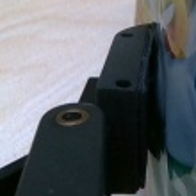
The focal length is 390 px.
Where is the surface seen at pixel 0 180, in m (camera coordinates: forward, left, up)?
(0.082, 0.018, -0.016)

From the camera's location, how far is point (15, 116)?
5.91 inches

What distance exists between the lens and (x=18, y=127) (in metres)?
0.148

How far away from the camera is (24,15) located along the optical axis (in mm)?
174

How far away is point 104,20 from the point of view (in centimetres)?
17.1

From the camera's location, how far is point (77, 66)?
16.0 cm

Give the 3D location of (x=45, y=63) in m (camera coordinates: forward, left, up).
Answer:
(0.161, 0.020, 0.014)

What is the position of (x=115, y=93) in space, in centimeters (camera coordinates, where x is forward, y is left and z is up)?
(8.5, -0.4, 0.1)

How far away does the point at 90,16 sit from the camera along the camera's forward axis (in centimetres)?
17.2

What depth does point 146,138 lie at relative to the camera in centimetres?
8.9

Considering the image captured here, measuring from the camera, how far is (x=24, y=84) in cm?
15.7

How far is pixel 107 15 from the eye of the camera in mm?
173
